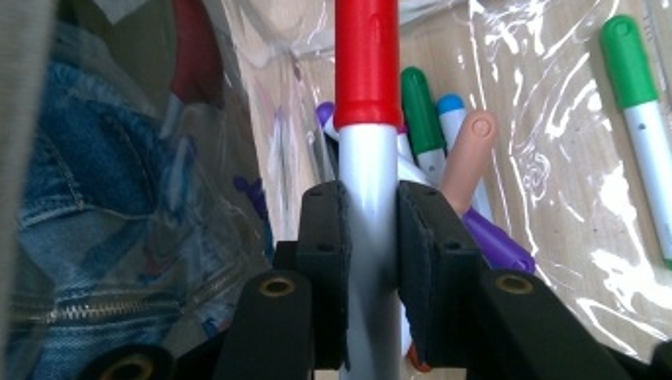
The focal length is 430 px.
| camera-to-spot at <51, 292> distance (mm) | 200 |
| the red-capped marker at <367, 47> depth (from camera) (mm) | 121 |
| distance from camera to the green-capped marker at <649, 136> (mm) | 212 |
